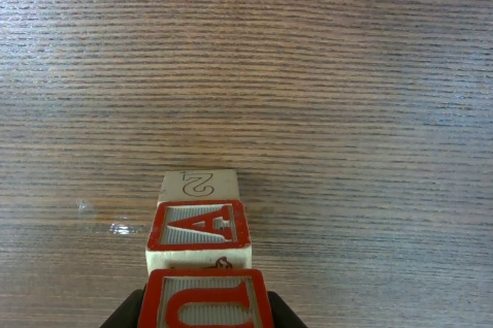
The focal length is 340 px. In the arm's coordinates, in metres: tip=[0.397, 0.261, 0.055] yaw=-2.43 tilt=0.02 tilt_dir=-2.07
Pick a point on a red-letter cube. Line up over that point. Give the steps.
Red-letter cube: pixel (204, 325)
Where the gripper would land: (205, 202)
Offset right in the image ≈ -0.001 m
Offset up in the image ≈ 0.011 m (measured in the arm's xy plane; from this camera angle, the point appears below the landing spot)
Image right, in the arm's axes = (cos(yaw), sin(yaw)) = (cos(-2.43), sin(-2.43)) = (-0.757, -0.653)
Image up, in the arm's axes = (-sin(yaw), cos(yaw)) = (0.653, -0.757)
Move = offset right · image right + offset up · image up = -0.001 · (-0.757, -0.653) + 0.011 · (0.653, -0.757) = (0.008, -0.008) m
New position = tip + move = (0.397, 0.261) + (0.008, -0.008) = (0.405, 0.253) m
Length of the move = √(0.008² + (-0.008)²) = 0.011 m
Lined up already (within 0.02 m)? 0.011 < 0.02, so yes
